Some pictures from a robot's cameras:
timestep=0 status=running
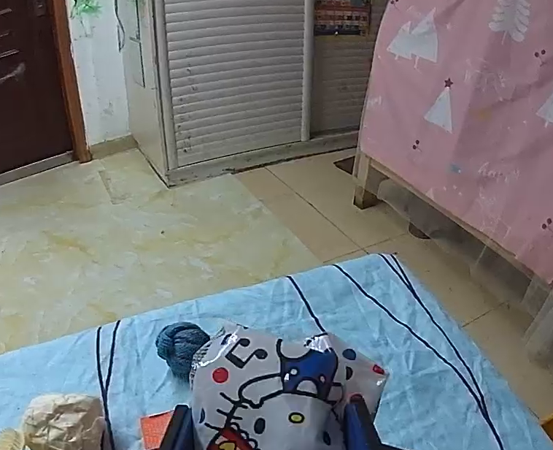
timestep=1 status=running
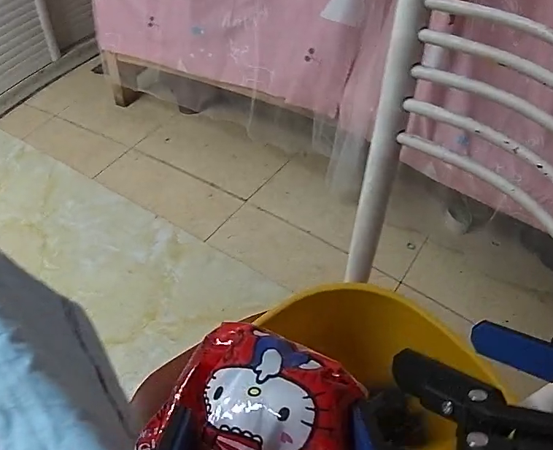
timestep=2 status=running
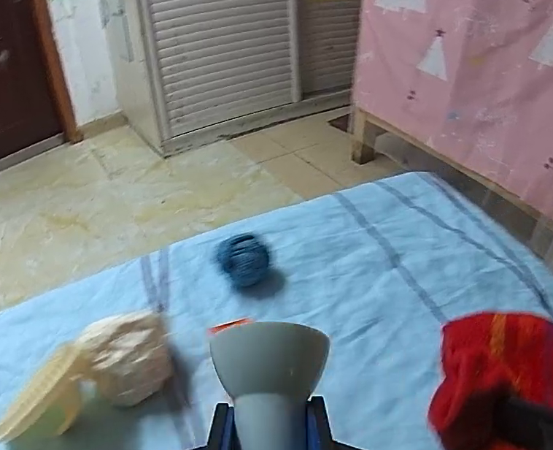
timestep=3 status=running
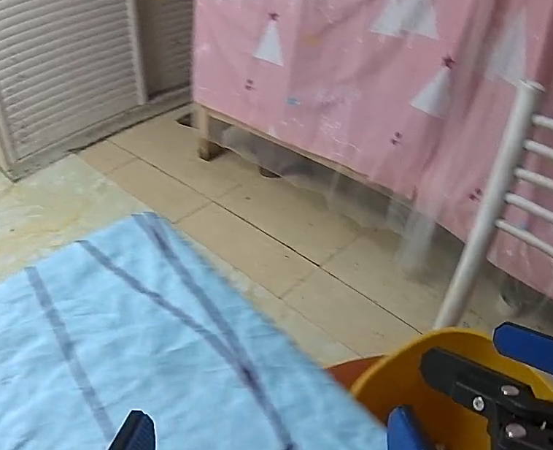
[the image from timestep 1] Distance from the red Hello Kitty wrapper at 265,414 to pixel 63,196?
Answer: 1.42 m
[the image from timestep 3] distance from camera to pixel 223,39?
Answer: 1.49 m
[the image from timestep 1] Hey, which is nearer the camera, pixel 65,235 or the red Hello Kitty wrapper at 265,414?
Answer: the red Hello Kitty wrapper at 265,414
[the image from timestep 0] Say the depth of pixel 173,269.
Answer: 1.57 m
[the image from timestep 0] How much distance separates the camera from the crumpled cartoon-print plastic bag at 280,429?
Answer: 0.11 m
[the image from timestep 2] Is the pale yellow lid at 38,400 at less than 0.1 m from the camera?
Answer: no
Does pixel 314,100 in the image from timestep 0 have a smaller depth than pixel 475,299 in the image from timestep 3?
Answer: no
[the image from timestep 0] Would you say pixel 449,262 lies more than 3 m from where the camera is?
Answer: no
